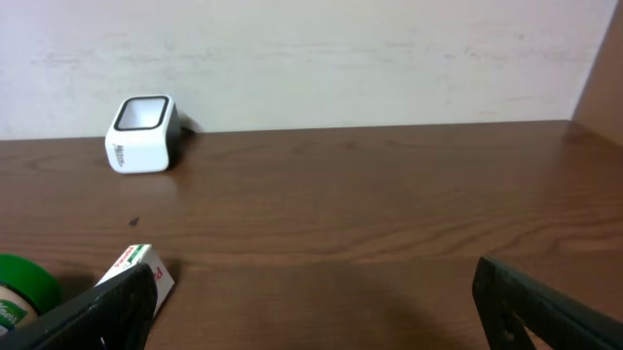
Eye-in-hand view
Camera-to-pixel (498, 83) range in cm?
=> ~59.0 centimetres
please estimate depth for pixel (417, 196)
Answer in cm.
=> ~41.4 centimetres
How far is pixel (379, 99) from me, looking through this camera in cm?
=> ~59.8 centimetres
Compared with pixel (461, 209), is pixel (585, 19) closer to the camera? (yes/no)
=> No
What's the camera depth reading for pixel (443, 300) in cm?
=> ~27.7 centimetres
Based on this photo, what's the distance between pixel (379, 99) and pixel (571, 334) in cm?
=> ~56.9 centimetres
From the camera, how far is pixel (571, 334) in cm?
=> ~6.2 centimetres
